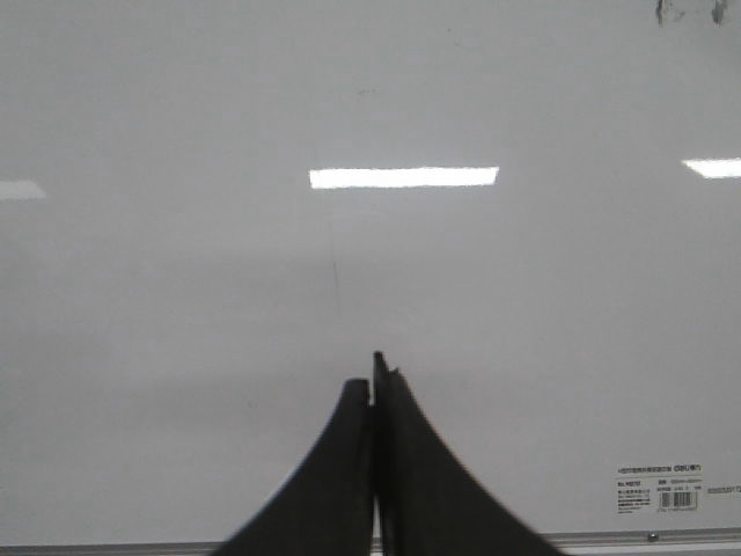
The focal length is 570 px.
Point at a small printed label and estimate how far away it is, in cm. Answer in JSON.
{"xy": [650, 489], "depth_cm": 32.3}
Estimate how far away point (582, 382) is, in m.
0.316
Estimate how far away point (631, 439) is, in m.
0.320
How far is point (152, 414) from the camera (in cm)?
31.5
